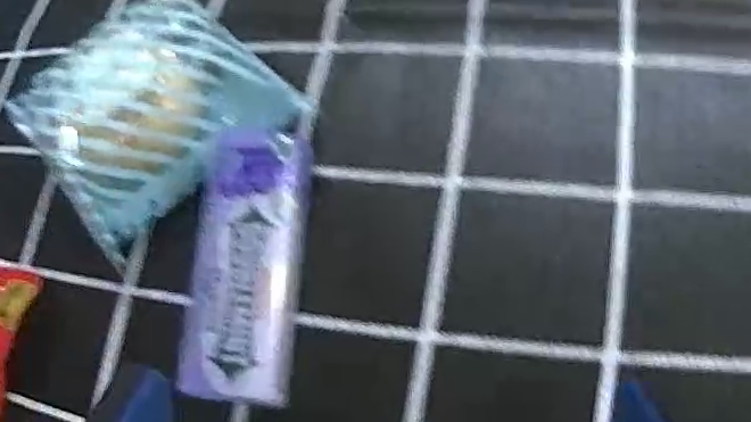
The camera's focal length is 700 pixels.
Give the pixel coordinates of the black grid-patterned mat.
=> x=616, y=100
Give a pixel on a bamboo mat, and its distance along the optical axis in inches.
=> I don't see a bamboo mat.
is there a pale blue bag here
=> Yes.
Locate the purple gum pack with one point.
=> x=246, y=271
